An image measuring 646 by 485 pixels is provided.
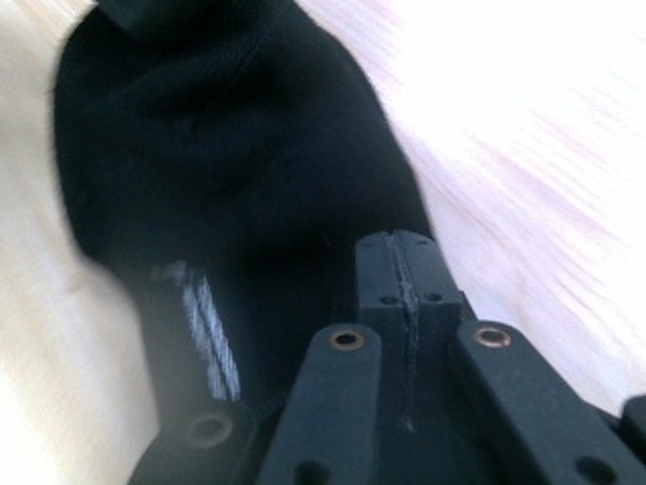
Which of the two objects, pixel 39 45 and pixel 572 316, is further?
pixel 39 45

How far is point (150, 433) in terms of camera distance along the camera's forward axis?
0.109 metres

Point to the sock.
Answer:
(217, 142)

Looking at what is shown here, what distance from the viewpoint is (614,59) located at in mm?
188

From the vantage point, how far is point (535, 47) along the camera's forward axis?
0.193m

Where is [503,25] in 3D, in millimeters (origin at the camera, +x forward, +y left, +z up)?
(202, -86, 104)

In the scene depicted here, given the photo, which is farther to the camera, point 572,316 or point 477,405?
point 572,316

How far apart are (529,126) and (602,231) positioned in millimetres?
51

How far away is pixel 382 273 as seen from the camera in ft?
0.265

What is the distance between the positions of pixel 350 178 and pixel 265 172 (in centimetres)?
2.5

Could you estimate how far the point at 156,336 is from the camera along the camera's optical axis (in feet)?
0.353

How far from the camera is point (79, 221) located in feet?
0.455

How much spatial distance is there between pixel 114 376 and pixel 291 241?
0.059 meters

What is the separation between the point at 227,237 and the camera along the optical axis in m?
0.120

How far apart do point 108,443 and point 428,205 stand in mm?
114

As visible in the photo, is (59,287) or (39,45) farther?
(39,45)

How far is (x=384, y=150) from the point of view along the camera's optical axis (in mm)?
137

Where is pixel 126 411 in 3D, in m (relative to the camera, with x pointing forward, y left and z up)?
(0.115, 0.050, -0.043)
